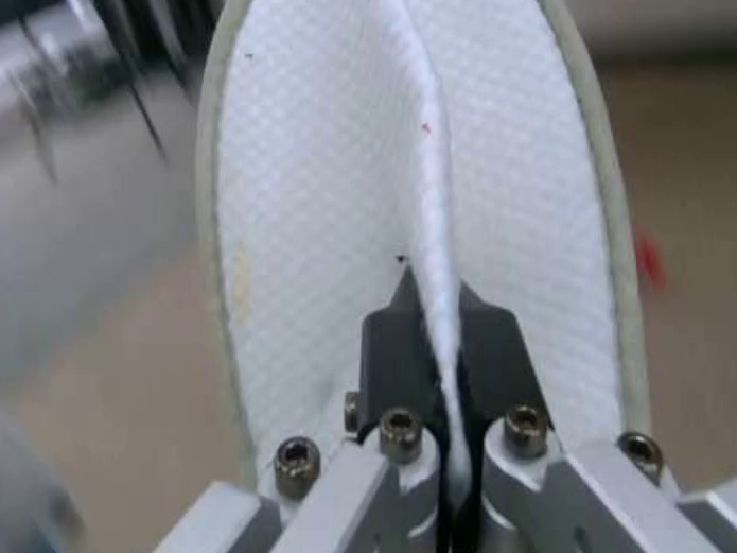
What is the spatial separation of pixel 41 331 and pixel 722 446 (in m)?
1.34

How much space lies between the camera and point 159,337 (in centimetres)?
102.4

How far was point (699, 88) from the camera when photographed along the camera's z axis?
106.5 cm

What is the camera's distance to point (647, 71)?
120.6cm

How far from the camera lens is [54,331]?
1188mm

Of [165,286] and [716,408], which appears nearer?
[716,408]

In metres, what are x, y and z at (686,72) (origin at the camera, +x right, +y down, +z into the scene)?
(0.726, -0.349, 1.134)

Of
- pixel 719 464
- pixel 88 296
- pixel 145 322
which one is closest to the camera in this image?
pixel 719 464

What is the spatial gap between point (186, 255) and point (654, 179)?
1.04m

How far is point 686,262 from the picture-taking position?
2.330ft

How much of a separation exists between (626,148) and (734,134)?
182 mm

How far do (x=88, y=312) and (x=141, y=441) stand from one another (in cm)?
52.0

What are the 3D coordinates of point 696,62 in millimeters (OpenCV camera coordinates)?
(766, -376, 1160)

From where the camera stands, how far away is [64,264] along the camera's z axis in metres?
1.48

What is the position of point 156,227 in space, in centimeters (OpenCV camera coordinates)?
(-60.9, -10.4, 146.7)

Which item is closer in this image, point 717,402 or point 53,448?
point 717,402

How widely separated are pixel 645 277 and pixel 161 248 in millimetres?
1136

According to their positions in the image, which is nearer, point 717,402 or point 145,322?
point 717,402

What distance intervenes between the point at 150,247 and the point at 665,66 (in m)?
1.35

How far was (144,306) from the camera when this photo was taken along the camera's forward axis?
3.725 feet

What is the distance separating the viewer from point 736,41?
1.12m

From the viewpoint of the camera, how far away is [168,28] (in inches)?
101.41

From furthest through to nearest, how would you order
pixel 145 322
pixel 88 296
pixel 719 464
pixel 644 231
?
pixel 88 296 → pixel 145 322 → pixel 644 231 → pixel 719 464
